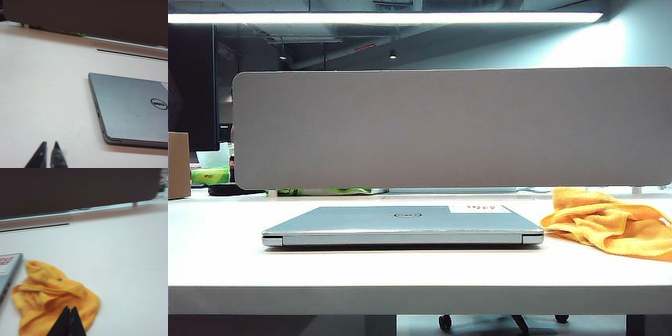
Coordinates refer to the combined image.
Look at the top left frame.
Prompt: How far away from the fingertips is the dark oval logo at <159, 104>, in mm?
Response: roughly 381 mm

